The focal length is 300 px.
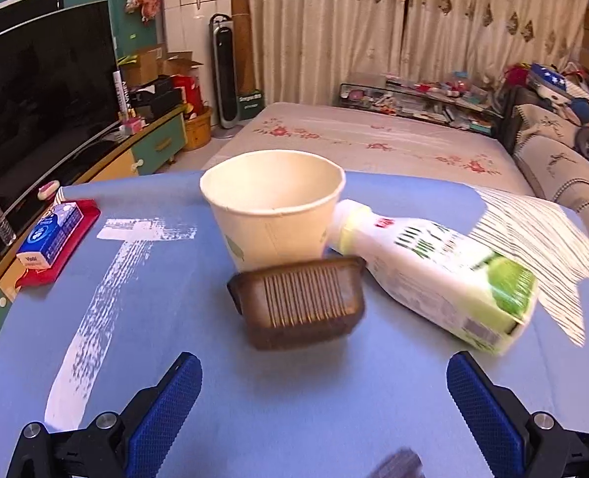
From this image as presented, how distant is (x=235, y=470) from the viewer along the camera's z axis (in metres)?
0.12

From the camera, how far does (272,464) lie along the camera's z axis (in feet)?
0.41

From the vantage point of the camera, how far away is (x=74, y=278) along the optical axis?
0.22m

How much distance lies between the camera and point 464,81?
6.600 ft

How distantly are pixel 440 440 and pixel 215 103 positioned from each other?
8.018 feet

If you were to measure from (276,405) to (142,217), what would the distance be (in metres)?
0.22

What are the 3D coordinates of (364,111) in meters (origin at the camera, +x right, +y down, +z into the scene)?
(0.504, -0.975, 2.108)

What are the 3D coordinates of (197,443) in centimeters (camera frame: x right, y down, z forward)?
(-5.6, 10.9, 13.2)

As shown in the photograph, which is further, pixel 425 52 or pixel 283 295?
pixel 425 52

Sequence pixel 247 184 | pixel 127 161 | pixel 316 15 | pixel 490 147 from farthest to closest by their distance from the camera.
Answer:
pixel 316 15, pixel 490 147, pixel 127 161, pixel 247 184

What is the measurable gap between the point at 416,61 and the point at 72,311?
277.5 cm

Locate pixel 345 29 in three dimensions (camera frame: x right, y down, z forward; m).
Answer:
(0.366, -1.743, 2.049)

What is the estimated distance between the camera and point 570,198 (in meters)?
0.94

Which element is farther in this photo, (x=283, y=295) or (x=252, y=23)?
(x=252, y=23)

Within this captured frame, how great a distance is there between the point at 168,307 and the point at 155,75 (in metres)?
1.97

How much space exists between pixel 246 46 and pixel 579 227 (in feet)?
8.60

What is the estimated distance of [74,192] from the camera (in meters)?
0.29

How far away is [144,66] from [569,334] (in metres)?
2.09

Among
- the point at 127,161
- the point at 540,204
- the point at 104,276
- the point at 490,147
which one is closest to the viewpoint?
the point at 104,276

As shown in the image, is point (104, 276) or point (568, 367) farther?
point (104, 276)

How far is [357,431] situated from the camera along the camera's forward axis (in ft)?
0.45

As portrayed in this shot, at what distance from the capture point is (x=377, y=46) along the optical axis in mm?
2141

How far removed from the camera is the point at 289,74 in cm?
235.7
